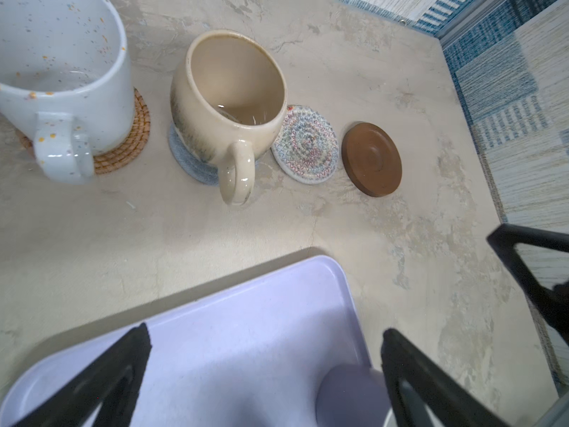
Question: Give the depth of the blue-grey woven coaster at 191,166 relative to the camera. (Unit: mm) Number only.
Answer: 242

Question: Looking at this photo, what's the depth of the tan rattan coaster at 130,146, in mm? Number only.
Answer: 220

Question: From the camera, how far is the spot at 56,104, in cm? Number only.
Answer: 12.5

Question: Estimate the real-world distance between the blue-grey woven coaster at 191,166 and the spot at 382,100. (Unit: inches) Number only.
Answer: 13.9

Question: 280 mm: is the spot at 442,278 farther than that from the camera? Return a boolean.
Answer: True

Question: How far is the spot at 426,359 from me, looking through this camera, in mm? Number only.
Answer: 78

